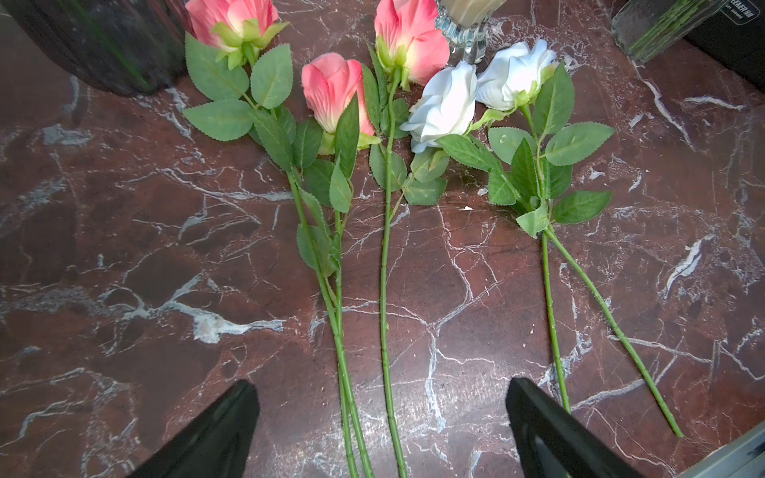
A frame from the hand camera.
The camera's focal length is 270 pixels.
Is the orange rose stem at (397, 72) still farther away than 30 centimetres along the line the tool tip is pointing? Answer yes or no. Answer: No.
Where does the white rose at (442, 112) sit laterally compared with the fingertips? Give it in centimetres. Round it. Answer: Right by 5 centimetres.
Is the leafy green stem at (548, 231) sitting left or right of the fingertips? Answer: Right.
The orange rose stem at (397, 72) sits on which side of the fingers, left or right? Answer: Right.
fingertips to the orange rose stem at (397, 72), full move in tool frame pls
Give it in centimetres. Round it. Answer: Right by 1 centimetre, then up by 10 centimetres, then forward by 24 centimetres.
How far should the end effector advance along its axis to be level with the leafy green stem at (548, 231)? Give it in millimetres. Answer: ~191 millimetres.
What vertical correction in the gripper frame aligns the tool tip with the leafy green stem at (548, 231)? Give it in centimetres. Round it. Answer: The up/down move of the end effector in its own frame that lines it up with the leafy green stem at (548, 231) is 3 centimetres down.
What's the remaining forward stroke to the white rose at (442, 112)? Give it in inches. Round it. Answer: ~7 inches.
